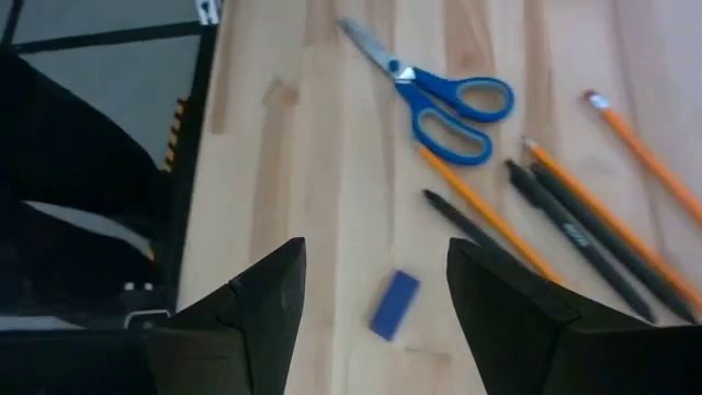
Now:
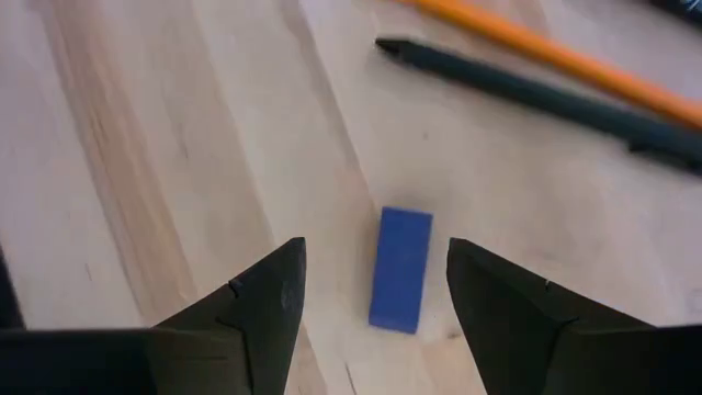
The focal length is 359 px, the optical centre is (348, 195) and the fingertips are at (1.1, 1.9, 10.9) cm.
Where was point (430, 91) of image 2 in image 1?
[443, 225]
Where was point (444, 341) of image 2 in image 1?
[404, 351]
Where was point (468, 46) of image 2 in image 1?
[467, 209]
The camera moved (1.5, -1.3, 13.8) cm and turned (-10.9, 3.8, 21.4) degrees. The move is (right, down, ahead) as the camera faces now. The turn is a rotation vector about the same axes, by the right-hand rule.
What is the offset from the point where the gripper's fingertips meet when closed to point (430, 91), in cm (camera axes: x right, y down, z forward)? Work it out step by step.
Same point in image 1: (443, 225)
Lens distortion: small
Corrected for the turn = (443, 225) rotated by (10.9, -3.8, -21.4) degrees = (411, 126)
Disparity in y = 126 − 91 = 35 px
Pixels from centre = 126 − 195 = -69 px
Depth = (focal length × move down − pixels from centre × move ahead) / disparity = (359 × (-1.3) − (-69) × 13.8) / 35 = (-466.7 − (-952.2)) / 35 = 485.5 / 35 = 13.9 cm
Right of the camera = (x − centre x) × depth / focal length = (430 − 348) × 13.9 / 359 = 3.2 cm
Down from the camera = (y − centre y) × depth / focal length = (91 − 195) × 13.9 / 359 = -4.0 cm
Offset = (right, down, depth) − fingertips = (3.2, -4.0, 13.9) − (1.1, 1.9, 10.9) = (2.1, -5.9, 3.0) cm
Is that point where the fingertips would close? no
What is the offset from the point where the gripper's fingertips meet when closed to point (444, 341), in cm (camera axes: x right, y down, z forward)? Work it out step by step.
Same point in image 1: (404, 351)
Lens distortion: small
Corrected for the turn = (404, 351) rotated by (10.9, -3.8, -21.4) degrees = (415, 251)
Disparity in y = 251 − 341 = -90 px
Pixels from centre = 251 − 195 = 56 px
Depth = (focal length × move down − pixels from centre × move ahead) / disparity = (359 × (-1.3) − 56 × 13.8) / (-90) = (-466.7 − 772.8) / (-90) = -1239.5 / (-90) = 13.8 cm
Right of the camera = (x − centre x) × depth / focal length = (444 − 348) × 13.8 / 359 = 3.7 cm
Down from the camera = (y − centre y) × depth / focal length = (341 − 195) × 13.8 / 359 = 5.6 cm
Offset = (right, down, depth) − fingertips = (3.7, 5.6, 13.8) − (1.1, 1.9, 10.9) = (2.6, 3.7, 2.9) cm
Is that point where the fingertips would close? no
